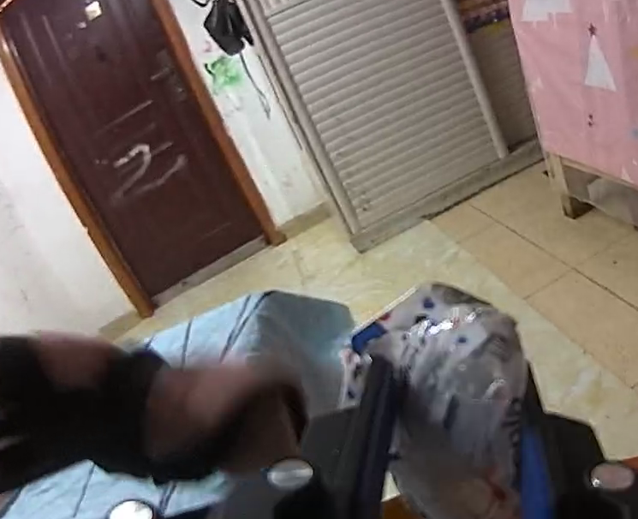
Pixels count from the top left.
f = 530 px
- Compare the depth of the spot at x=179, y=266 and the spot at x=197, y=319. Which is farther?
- The spot at x=179, y=266 sits farther back.
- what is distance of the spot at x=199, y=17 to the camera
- Somewhere near 2.35 meters.
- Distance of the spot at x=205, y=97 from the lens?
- Roughly 2.49 meters from the viewpoint.
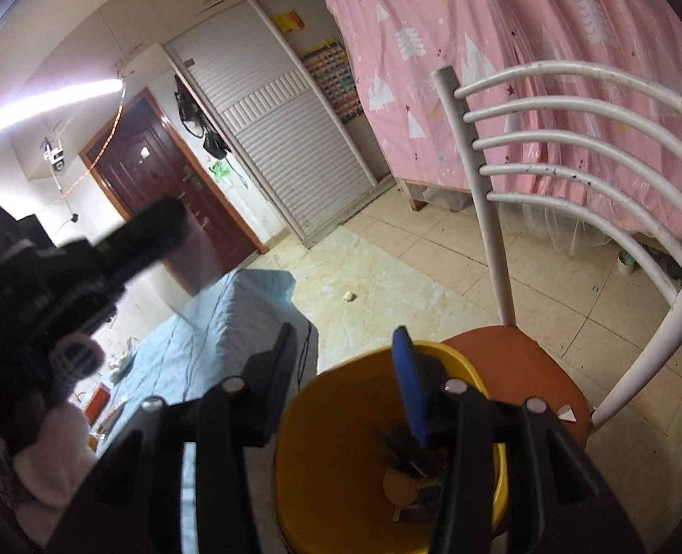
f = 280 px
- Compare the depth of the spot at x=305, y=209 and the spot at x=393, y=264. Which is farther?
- The spot at x=305, y=209 sits farther back.
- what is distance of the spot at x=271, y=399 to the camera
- Somewhere near 0.08 meters.
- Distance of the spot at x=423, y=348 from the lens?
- Roughly 0.26 meters from the viewpoint.
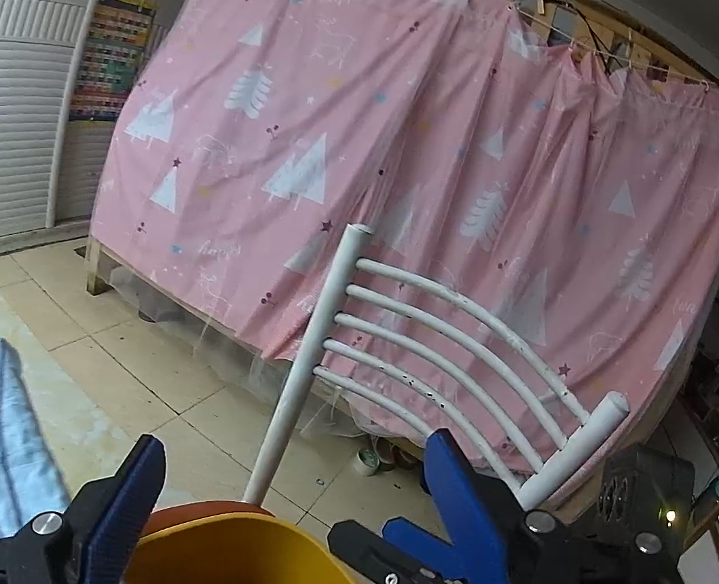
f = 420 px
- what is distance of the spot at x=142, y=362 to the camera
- Somewhere near 1.31 meters.
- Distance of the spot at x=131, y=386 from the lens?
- Roughly 1.19 meters from the viewpoint.
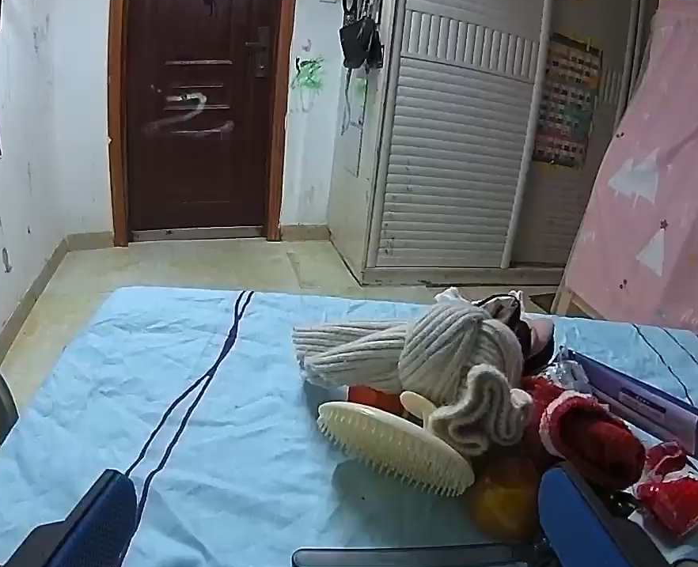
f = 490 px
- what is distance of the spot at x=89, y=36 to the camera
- Somewhere near 1.95 meters.
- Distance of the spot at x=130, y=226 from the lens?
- Roughly 2.48 meters from the viewpoint.
